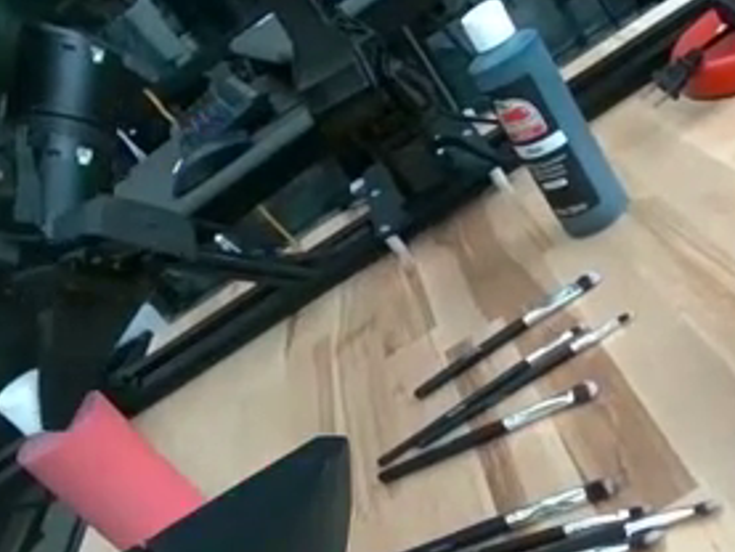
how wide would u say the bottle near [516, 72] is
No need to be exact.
I'd put it at 0.05 metres.

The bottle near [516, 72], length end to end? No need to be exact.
I'd guess 0.17 metres.

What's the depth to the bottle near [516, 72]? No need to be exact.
0.54 metres.

